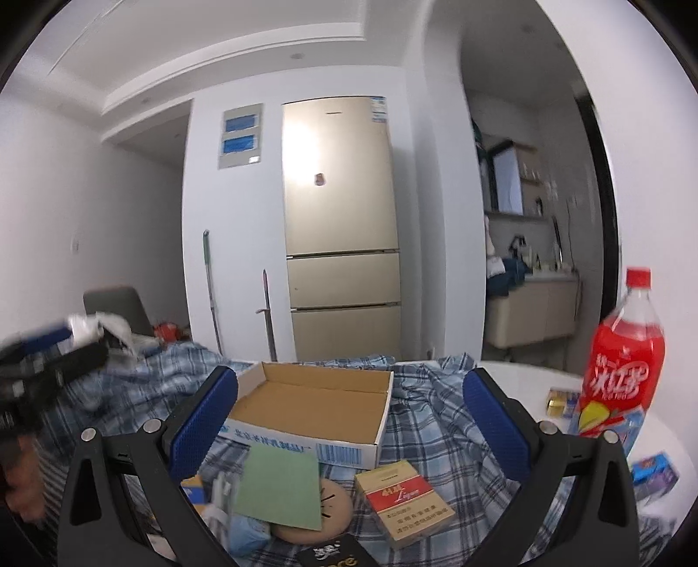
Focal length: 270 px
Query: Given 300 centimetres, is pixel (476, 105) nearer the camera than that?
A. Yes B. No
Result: A.
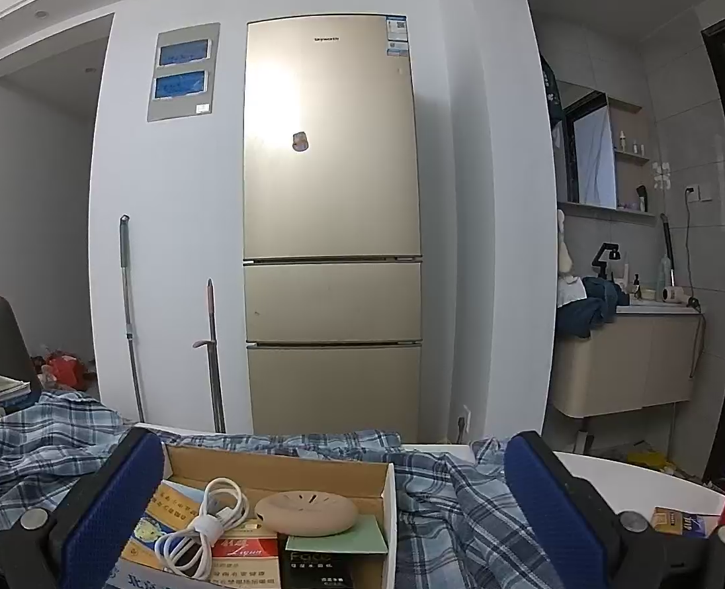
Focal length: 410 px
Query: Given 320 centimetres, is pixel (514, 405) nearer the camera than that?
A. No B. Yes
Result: B.
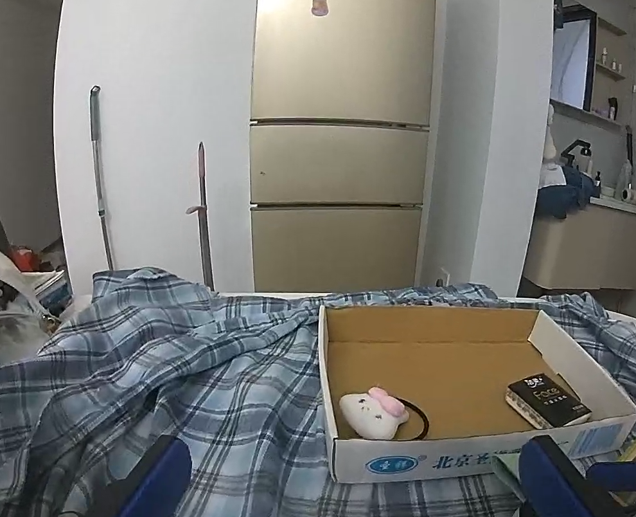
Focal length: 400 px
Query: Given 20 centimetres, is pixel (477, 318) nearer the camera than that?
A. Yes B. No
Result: B.
